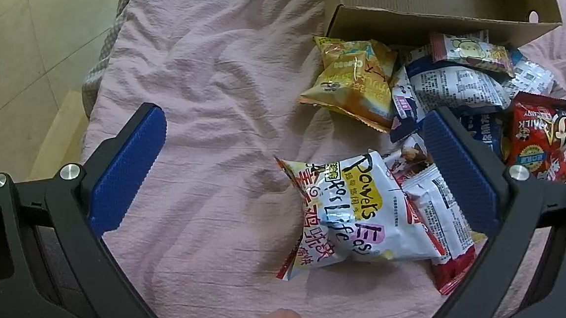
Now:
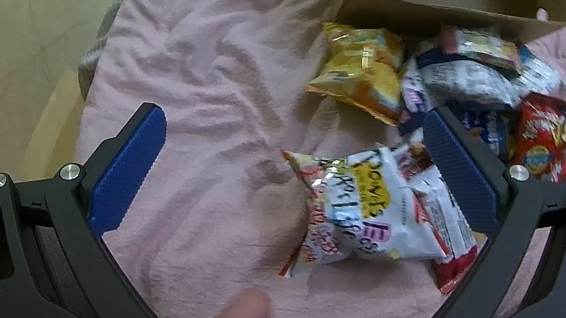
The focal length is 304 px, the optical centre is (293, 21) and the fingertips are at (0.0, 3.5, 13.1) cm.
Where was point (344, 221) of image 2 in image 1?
[337, 223]
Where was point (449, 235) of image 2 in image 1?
[444, 236]
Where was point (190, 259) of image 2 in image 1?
[192, 264]
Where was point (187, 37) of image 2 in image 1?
[185, 55]
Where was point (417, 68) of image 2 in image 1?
[407, 76]
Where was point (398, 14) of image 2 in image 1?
[388, 24]
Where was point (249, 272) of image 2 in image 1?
[250, 276]
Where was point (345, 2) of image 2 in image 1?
[335, 16]
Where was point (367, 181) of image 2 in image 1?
[358, 184]
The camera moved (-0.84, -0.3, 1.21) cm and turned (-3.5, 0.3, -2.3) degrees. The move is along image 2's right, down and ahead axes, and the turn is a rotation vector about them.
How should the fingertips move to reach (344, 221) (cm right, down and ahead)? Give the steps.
In image 1: (337, 223)
Lens distortion: noticeable, but triangulation still works here
With the camera's turn undone = (337, 223) rotated by (3.5, -0.3, 2.3) degrees = (326, 199)
Shift in y = 199 - 221 = -22 px
Pixels from centre = 199 - 21 = 178 px
Depth = (focal length × move down - pixels from centre × move ahead) / shift = (304 × (-0.3) - 178 × 1.21) / (-22) = (-91.2 - 215.38) / (-22) = -306.58 / (-22) = 13.9 cm
Right of the camera ≈ 2.8 cm
Down from the camera ≈ 11.0 cm
From the fingertips = (right, down, depth) - fingertips = (2.8, 11.0, 13.9) - (0.0, 3.5, 13.1) = (2.8, 7.5, 0.8) cm
Is that point where the fingertips would close? no
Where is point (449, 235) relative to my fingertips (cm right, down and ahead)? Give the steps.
In image 1: (444, 236)
Lens distortion: too large to triangulate
Estimated depth ≈ 15.0 cm
Right of the camera ≈ 10.8 cm
Down from the camera ≈ 14.9 cm
From the fingertips = (right, down, depth) - fingertips = (10.8, 14.9, 15.0) - (0.0, 3.5, 13.1) = (10.8, 11.4, 1.9) cm
Is that point where the fingertips would close? no
